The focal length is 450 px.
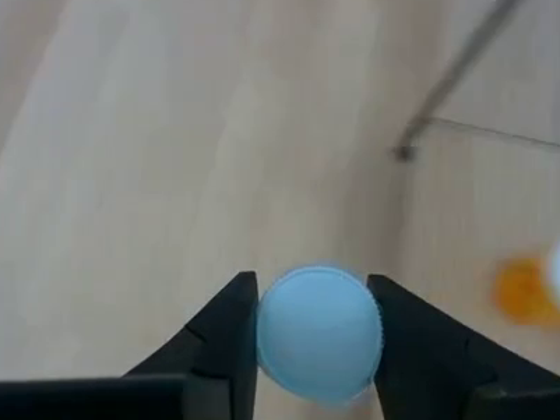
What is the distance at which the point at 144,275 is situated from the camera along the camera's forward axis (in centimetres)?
28.6

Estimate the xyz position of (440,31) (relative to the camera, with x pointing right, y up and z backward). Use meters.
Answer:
(0.122, 0.136, -0.348)

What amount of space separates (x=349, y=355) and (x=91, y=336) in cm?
23.1

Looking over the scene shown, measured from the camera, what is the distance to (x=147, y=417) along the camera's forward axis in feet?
0.123

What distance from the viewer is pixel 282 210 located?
11.90 inches

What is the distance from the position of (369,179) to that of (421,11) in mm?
146

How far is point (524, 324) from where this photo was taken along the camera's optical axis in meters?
0.237

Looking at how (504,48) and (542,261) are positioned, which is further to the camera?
(504,48)

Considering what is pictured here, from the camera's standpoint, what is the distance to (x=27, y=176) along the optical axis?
0.990ft

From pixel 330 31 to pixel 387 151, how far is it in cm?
10.4

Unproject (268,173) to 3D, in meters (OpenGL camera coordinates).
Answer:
(-0.008, 0.025, -0.309)

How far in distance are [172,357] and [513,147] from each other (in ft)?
0.869

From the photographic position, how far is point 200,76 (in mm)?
329

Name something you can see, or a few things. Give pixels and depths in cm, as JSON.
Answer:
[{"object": "round pale cap", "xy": [317, 335], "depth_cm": 9.1}]

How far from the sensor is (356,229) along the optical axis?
0.986 ft

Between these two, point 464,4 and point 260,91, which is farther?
point 464,4

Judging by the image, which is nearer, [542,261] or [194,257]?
[542,261]

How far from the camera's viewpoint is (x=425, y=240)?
0.254m
